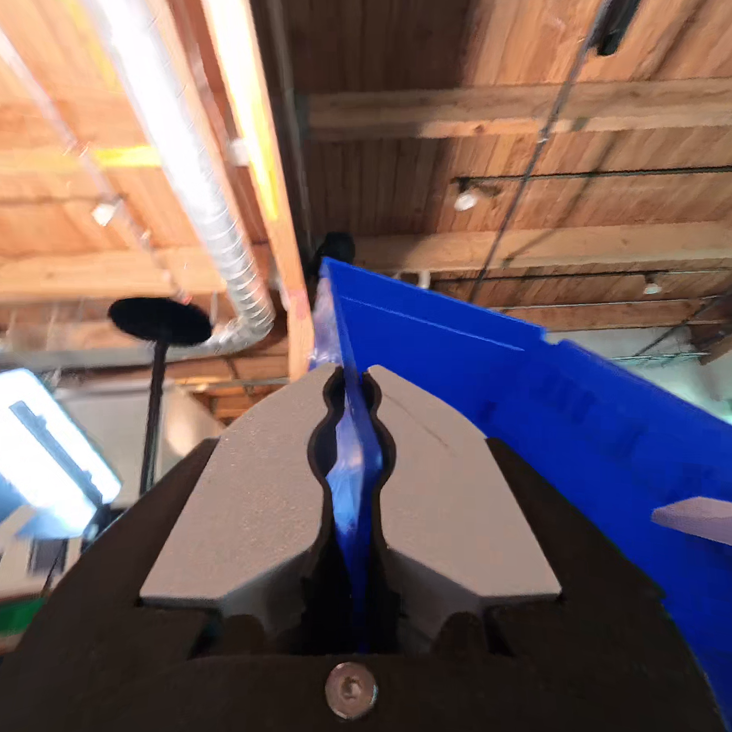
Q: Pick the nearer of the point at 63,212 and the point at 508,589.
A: the point at 508,589
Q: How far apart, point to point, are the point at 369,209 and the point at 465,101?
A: 3.5 feet
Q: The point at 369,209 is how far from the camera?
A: 11.3 feet
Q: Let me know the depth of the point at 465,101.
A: 8.4 feet
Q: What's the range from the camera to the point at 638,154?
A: 10.3 feet
